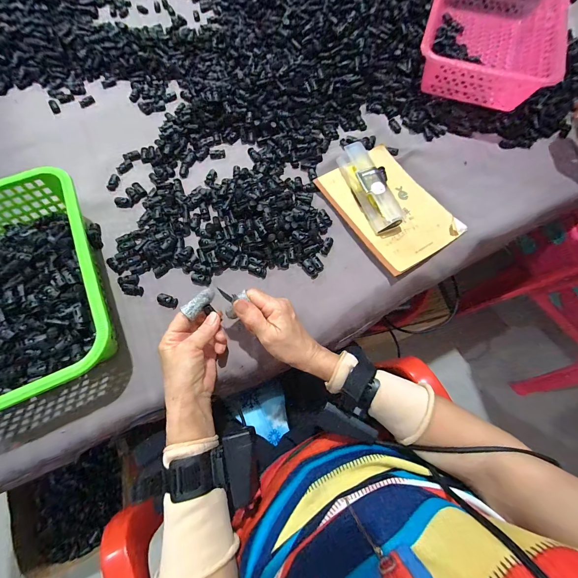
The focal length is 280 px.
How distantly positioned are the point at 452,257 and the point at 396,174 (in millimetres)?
166

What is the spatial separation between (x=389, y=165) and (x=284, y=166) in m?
0.18

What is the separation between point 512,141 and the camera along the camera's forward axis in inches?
19.24

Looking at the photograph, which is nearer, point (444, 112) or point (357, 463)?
point (357, 463)

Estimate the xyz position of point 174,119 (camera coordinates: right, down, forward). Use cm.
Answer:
(-20.8, -30.7, 50.6)

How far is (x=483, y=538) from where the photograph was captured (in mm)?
196

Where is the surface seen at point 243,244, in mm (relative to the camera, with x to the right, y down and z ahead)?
(-68, -66, 418)

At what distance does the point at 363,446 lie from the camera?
1.041 feet

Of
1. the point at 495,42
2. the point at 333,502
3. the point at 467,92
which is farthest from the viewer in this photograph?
the point at 495,42

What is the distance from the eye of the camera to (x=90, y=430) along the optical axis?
1.104ft

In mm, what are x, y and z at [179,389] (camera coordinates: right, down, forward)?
(-116, 106, 296)

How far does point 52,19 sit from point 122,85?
202mm

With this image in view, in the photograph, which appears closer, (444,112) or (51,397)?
(51,397)

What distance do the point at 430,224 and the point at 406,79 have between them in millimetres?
293

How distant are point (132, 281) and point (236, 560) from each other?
360 mm

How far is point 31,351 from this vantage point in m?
0.33

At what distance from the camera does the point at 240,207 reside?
43.6 centimetres

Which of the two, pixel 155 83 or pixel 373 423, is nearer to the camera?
pixel 373 423

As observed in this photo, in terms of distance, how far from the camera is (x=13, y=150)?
1.610 ft

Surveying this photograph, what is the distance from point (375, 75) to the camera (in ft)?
1.66

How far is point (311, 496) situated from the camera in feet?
0.95

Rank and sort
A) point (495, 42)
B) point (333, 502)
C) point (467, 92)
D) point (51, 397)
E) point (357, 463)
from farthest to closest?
point (495, 42) > point (467, 92) > point (51, 397) > point (357, 463) > point (333, 502)
